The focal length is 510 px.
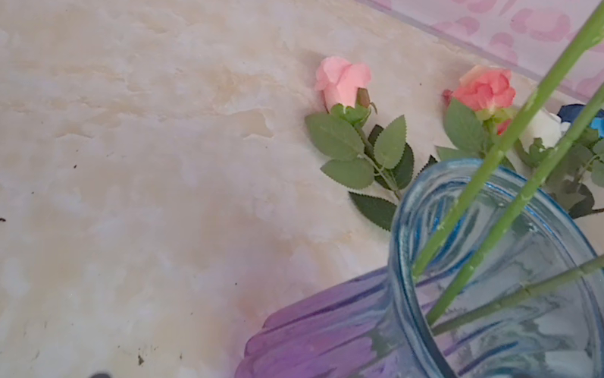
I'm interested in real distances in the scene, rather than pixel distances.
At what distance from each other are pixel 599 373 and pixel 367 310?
90mm

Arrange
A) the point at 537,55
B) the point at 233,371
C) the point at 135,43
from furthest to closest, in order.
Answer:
1. the point at 537,55
2. the point at 135,43
3. the point at 233,371

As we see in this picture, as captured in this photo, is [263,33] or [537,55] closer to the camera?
[263,33]

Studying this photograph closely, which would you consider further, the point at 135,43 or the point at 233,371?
the point at 135,43

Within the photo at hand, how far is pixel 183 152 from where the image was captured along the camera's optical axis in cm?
42.1

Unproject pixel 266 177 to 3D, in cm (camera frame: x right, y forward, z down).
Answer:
(-3.1, 44.0, -1.2)

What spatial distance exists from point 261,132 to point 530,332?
0.293 m

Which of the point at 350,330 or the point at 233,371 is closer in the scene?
the point at 350,330

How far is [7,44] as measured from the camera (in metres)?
0.403

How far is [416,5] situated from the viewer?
63.3 centimetres

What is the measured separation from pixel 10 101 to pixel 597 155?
56.8 cm

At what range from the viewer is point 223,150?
0.436 metres

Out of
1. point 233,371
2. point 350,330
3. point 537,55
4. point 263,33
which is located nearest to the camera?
point 350,330

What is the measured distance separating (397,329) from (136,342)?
0.718ft

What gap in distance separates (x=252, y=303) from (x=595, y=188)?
1.445ft

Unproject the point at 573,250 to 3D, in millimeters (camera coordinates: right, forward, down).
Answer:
(112, 215, 22)

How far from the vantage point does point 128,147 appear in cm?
40.4

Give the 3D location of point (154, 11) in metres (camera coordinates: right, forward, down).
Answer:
(-0.142, 0.474, -0.161)

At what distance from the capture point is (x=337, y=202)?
0.456m

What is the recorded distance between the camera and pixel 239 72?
47.9cm

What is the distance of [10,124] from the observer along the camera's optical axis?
0.377m

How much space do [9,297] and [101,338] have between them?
0.061 meters

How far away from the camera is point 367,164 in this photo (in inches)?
18.30
